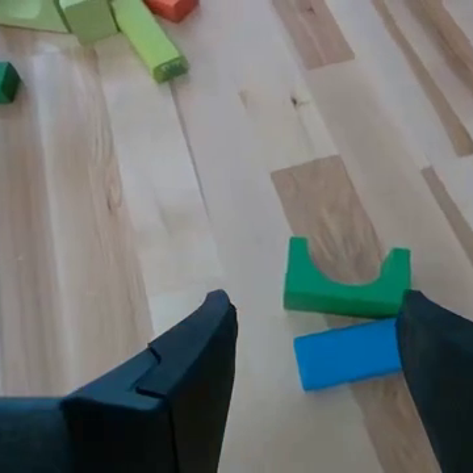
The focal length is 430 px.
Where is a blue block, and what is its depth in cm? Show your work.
Pixel: (343, 355)
Endpoints: (343, 328), (353, 381)
Apparent span = √((353 - 343)² + (381 - 328)²) = 54 px
Physical span ≈ 2.5 cm
Depth = focal length · physical span / apparent span = 430 · 2.5 / 54 = 19.9 cm
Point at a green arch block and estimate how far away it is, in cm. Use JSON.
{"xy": [346, 298], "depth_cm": 20.0}
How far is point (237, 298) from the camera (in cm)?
22.9
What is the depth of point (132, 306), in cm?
22.6
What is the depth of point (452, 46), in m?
0.311
